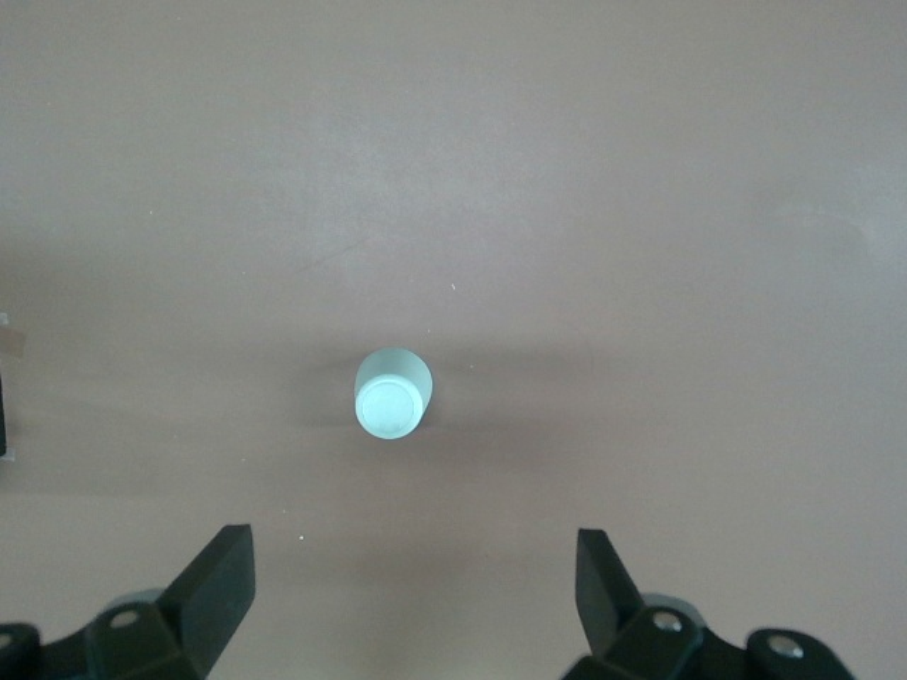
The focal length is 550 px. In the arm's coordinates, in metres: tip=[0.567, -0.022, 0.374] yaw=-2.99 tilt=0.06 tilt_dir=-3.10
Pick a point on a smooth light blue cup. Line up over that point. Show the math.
Smooth light blue cup: at (391, 378)
Spot straight below the gripper: (421, 358)
Offset right in the image ≈ -0.024 m
Offset up in the image ≈ -0.005 m
Image right, in the arm's axes = (cos(yaw), sin(yaw)) = (cos(-2.99), sin(-2.99)) = (-0.989, -0.151)
Image up, in the arm's axes = (-sin(yaw), cos(yaw)) = (0.151, -0.989)
Move = offset right × image right + offset up × image up = -0.024 × (-0.989, -0.151) + (-0.005) × (0.151, -0.989) = (0.023, 0.009) m
Target = tip + move = (0.567, -0.022) + (0.023, 0.009) = (0.590, -0.013) m
Distance to move = √(0.023² + 0.009²) = 0.025 m
Lined up before moving (within 0.02 m)? 0.025 ≥ 0.02, so no
